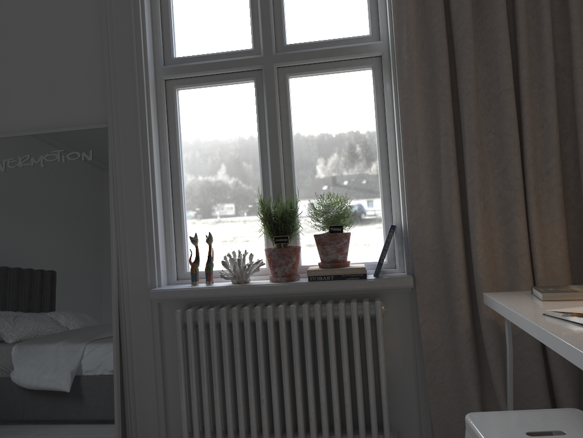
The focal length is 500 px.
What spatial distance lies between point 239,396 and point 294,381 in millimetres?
241

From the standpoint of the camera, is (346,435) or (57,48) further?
(57,48)

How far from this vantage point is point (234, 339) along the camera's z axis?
202 centimetres

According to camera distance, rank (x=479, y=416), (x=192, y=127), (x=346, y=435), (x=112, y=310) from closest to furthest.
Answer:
1. (x=479, y=416)
2. (x=346, y=435)
3. (x=112, y=310)
4. (x=192, y=127)

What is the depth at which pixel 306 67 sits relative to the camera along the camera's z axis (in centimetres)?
222

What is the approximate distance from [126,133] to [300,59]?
83cm

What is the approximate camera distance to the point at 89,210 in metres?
2.20

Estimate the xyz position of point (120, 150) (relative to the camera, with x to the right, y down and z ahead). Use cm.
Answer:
(-75, -29, 220)

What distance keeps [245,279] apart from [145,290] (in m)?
0.45

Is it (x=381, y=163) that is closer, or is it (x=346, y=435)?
(x=346, y=435)

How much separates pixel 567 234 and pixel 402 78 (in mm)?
858

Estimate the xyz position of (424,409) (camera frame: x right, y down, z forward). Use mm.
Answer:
(532, 769, 2019)

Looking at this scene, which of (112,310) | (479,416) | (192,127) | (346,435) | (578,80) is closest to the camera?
(479,416)

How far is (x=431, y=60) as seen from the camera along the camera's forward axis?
1.94m

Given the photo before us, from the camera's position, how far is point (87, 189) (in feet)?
7.25

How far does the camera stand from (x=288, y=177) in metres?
2.22

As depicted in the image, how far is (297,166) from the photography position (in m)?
2.24

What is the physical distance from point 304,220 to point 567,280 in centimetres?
105

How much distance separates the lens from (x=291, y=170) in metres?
2.22

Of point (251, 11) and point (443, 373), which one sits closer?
point (443, 373)

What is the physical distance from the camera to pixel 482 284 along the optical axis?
1.83m

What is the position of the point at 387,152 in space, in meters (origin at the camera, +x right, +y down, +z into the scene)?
(0.41, -0.28, 2.16)

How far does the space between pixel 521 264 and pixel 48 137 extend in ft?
6.70
